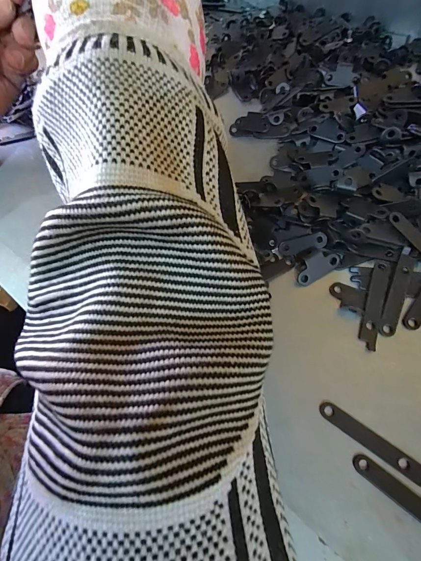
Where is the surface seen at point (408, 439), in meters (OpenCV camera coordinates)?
(0.095, 0.076, 0.132)

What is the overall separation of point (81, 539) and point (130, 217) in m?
0.09

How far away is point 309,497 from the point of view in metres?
0.13

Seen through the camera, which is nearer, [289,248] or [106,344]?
[106,344]

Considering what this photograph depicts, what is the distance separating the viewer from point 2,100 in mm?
261

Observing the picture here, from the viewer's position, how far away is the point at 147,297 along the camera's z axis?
0.293 feet

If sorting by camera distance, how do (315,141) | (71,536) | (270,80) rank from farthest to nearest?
(270,80) > (315,141) > (71,536)

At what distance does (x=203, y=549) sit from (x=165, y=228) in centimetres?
8.7

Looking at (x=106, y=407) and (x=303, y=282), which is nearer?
(x=106, y=407)

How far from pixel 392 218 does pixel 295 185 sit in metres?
0.07

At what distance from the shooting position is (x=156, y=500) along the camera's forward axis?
0.224 feet

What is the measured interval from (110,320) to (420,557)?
16.1 centimetres

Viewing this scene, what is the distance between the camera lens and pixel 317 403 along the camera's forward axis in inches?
5.70

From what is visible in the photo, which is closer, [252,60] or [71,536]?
[71,536]

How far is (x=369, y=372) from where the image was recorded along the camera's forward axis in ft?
0.48

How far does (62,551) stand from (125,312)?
0.06m

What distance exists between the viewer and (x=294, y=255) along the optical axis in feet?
0.58

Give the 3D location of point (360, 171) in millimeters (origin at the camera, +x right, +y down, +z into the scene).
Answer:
(103, -74, 188)

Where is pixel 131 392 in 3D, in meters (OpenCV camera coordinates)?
(-0.022, 0.031, 0.075)

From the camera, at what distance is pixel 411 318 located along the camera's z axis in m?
0.15

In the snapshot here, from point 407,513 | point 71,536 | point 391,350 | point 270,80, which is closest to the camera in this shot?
point 71,536

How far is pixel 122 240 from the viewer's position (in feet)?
0.31

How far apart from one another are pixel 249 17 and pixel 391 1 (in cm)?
13.5
